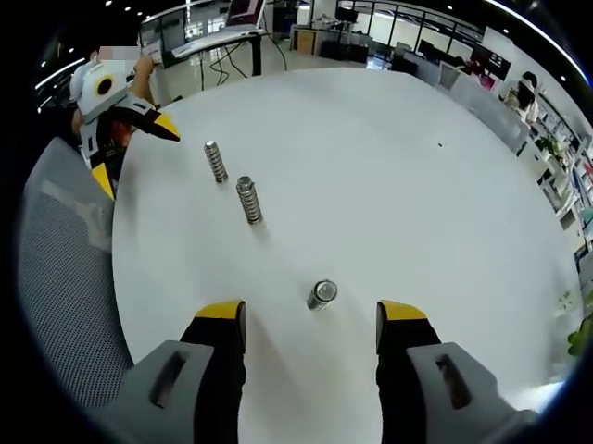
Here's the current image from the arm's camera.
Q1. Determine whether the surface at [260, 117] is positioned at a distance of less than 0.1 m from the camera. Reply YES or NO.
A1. NO

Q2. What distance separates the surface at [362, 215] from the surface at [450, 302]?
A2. 0.142 m

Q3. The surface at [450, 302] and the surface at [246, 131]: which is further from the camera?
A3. The surface at [246, 131]

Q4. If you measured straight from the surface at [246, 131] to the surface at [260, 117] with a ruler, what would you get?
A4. 0.054 m

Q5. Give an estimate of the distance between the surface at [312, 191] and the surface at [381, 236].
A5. 0.091 m

